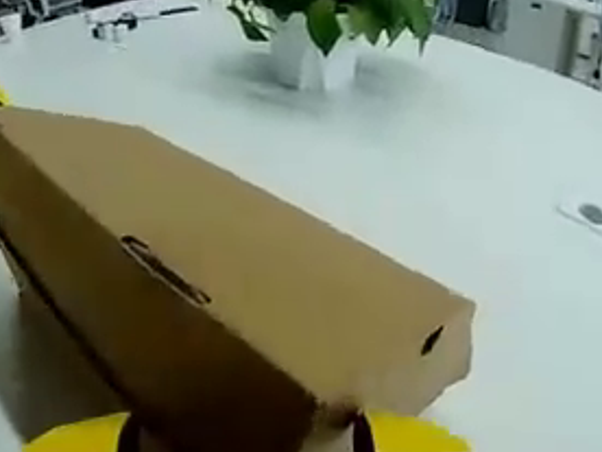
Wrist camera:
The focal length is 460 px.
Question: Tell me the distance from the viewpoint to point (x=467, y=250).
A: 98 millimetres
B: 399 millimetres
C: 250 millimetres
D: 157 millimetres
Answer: B

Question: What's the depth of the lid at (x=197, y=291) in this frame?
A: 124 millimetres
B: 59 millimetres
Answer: A

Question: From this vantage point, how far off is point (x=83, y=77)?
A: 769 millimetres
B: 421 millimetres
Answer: A

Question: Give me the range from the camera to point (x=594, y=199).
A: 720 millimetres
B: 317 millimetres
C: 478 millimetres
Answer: C

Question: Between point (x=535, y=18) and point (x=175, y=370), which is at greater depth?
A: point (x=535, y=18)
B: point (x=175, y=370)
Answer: A

